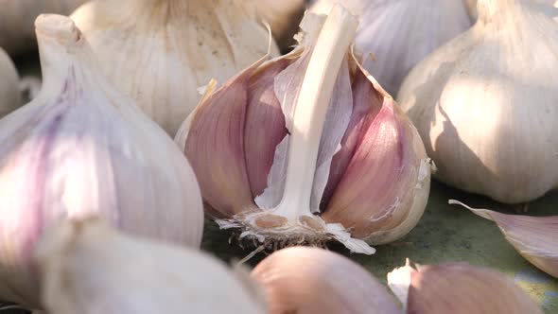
- Check the length of the garlic stem seen at (315, 111).
A) 0.9 in
B) 1.8 in
- B) 1.8 in
- How wide do my fingers need to spread to hold the garlic clove seen at (382, 177)?
A) 1.5 in
B) 0.3 in
C) 0.7 in
D) 3.2 in
- C) 0.7 in
- what length is the garlic clove seen at (382, 177)
- 1.2 in
